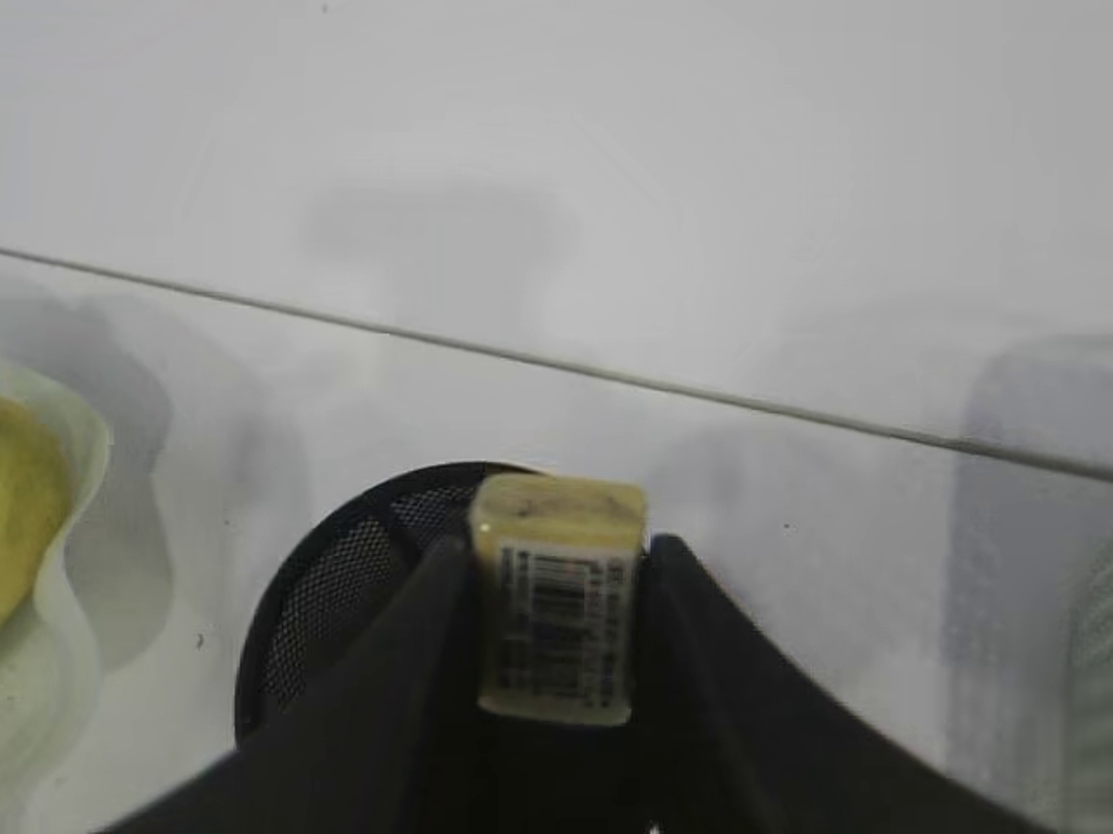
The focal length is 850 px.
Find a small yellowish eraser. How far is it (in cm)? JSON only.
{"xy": [559, 598], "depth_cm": 10.9}
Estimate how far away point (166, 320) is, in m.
0.31
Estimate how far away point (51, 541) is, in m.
0.24
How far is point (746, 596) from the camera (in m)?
0.26
